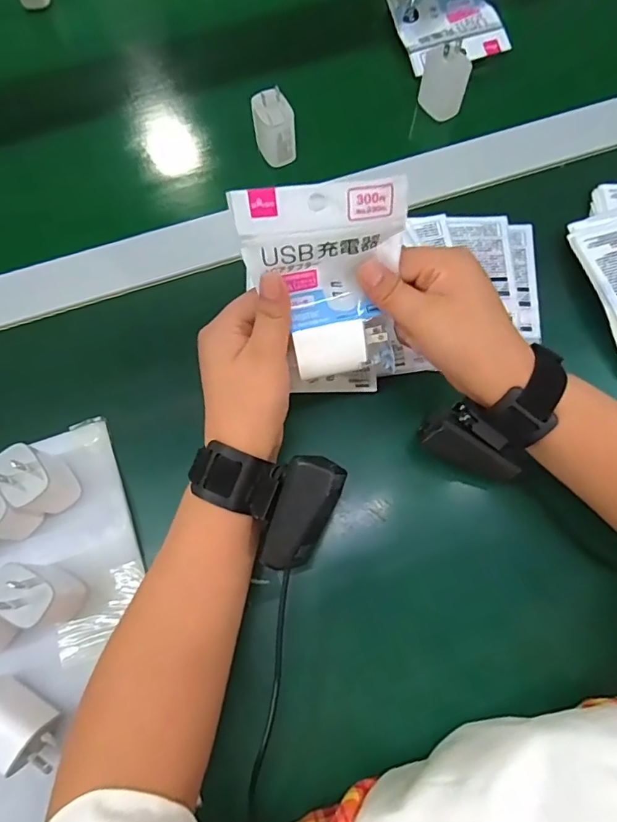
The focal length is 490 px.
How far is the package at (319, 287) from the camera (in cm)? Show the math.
Edges: (316, 184), (316, 379)
Actual span ≈ 12.1 cm
Apparent span = 379 - 184 = 195 px
Distance = focal length × actual span / apparent span = 490 × 12.1 / 195 = 30.4 cm
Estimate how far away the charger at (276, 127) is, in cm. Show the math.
Edges: (268, 88), (280, 168)
Actual span ≈ 7.3 cm
Apparent span = √((280 - 268)² + (168 - 88)²) = 81 px
Distance = focal length × actual span / apparent span = 490 × 7.3 / 81 = 44.2 cm
